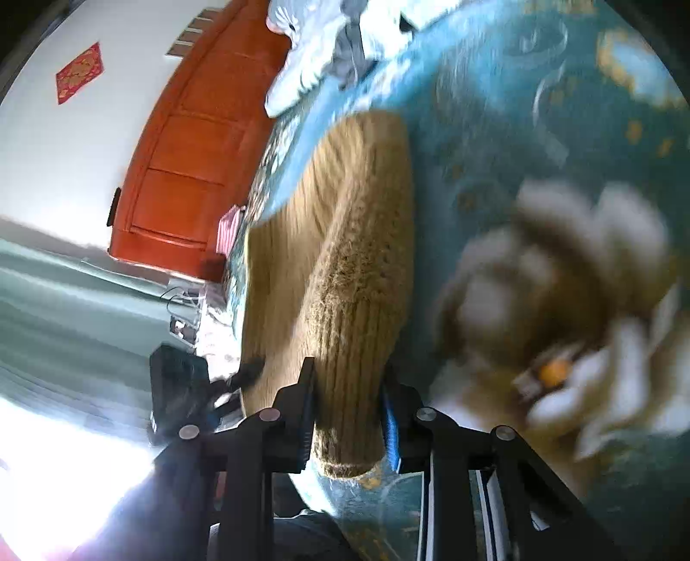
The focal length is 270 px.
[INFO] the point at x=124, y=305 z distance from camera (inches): 39.5
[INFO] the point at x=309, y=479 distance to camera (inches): 9.2
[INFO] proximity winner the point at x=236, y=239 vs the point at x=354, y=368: point at x=354, y=368
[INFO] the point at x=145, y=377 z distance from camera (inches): 42.2
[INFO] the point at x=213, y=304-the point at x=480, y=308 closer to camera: point at x=480, y=308
